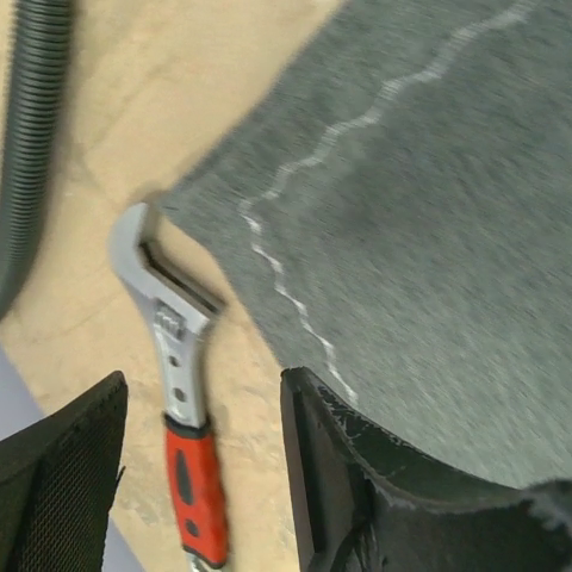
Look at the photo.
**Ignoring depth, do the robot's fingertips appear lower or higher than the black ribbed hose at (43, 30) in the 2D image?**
Lower.

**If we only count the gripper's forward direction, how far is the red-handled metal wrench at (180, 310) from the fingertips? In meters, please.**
0.073 m.

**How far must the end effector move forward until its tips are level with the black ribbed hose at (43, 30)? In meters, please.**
0.149 m.

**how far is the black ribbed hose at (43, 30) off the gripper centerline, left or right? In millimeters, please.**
76 mm left.

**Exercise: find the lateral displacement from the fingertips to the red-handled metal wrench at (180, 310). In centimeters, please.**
1.9 cm left.

